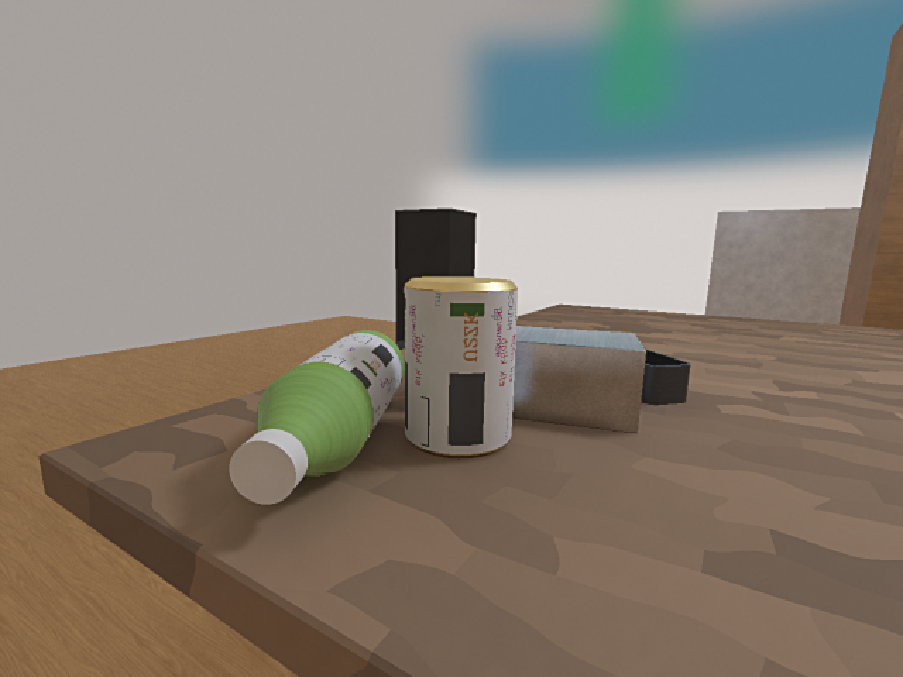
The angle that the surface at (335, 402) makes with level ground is 52 degrees.
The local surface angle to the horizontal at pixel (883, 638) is 0 degrees.
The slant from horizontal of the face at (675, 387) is 90 degrees.
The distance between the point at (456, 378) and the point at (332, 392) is 2.9 inches.
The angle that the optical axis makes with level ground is 11 degrees.
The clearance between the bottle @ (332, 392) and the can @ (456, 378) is 0.5 inches.
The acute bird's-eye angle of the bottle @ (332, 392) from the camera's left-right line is 86 degrees.
